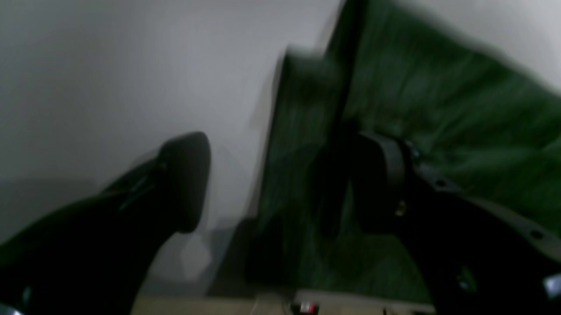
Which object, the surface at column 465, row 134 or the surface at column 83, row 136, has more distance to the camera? The surface at column 465, row 134
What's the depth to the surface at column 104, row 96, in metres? Around 0.111 m
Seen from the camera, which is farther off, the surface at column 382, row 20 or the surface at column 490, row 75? The surface at column 490, row 75
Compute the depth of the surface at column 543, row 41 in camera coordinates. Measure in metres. Around 0.176 m
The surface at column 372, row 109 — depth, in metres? Around 0.128 m
